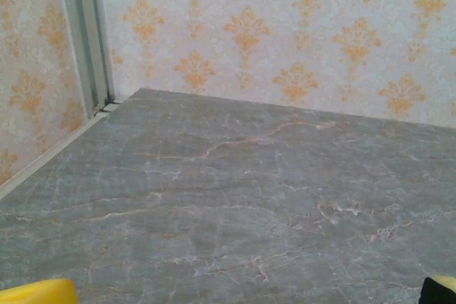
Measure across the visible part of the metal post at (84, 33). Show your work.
True size ≈ 4.4 cm
Edges: (70, 35), (104, 31)
Apparent size = √((104 − 70)² + (35 − 31)²) = 34 px
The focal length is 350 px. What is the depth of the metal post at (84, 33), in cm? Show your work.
Distance = focal length × true size / apparent size = 350 × 4.4 / 34 = 45.3 cm
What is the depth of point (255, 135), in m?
0.42
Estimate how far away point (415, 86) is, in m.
0.46
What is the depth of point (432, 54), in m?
0.43
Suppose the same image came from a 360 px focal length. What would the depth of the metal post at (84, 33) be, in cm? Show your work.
Distance = focal length × true size / apparent size = 360 × 4.4 / 34 = 46.6 cm
